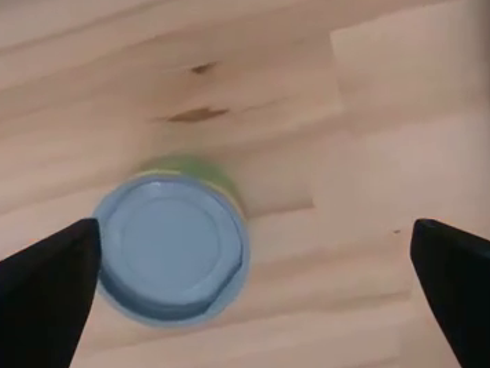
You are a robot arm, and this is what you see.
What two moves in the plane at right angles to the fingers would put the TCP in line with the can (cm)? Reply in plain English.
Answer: 3.1 centimetres left and 4.4 centimetres down in the end effector's frame.
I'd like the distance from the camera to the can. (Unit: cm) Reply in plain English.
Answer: Estimated at 18.5 centimetres.
